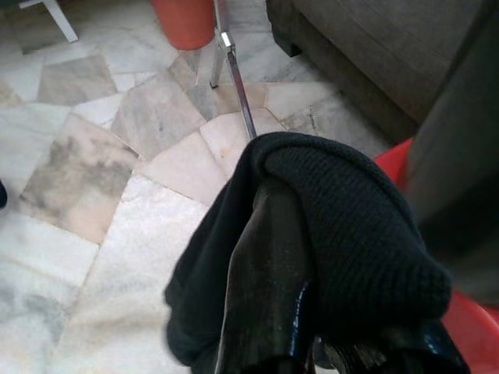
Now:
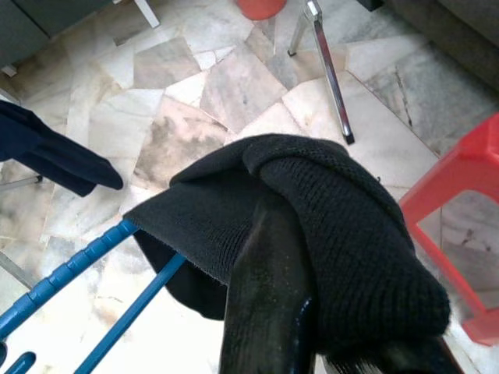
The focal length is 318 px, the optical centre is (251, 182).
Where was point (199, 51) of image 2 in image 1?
[119, 72]
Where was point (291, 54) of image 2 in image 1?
[213, 87]
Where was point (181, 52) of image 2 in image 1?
[98, 71]
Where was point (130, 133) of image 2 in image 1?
[24, 151]
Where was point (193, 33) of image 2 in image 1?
[114, 54]
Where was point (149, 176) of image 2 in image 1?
[38, 202]
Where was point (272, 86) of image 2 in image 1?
[191, 115]
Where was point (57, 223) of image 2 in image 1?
out of view
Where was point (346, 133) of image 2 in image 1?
hidden
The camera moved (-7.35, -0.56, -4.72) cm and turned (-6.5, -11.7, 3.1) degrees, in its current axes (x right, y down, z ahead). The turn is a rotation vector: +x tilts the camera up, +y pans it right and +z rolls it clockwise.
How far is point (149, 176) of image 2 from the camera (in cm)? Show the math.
In image 1: (38, 202)
Lens distortion: small
Corrected for the turn = (38, 202) rotated by (6.5, 11.7, -3.1) degrees = (122, 174)
Parallax in x = 122 − 149 = -27 px
Pixels from centre = 122 − 251 = -129 px
Depth = (focal length × move right − pixels from centre × move ahead) ÷ parallax = (318 × (-7.35) − (-129) × (-4.72)) ÷ (-27) = (-2337.3 − 608.88) ÷ (-27) = -2946.18 ÷ (-27) = 109.1 cm
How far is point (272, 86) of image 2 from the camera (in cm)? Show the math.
In image 1: (191, 115)
Lens distortion: small
Corrected for the turn = (191, 115) rotated by (6.5, 11.7, -3.1) degrees = (251, 79)
Parallax in x = 251 − 272 = -21 px
Pixels from centre = 251 − 251 = 0 px
Depth = (focal length × move right − pixels from centre × move ahead) ÷ parallax = (318 × (-7.35) − 0 × (-4.72)) ÷ (-21) = (-2337.3 − 0) ÷ (-21) = -2337.3 ÷ (-21) = 111.3 cm
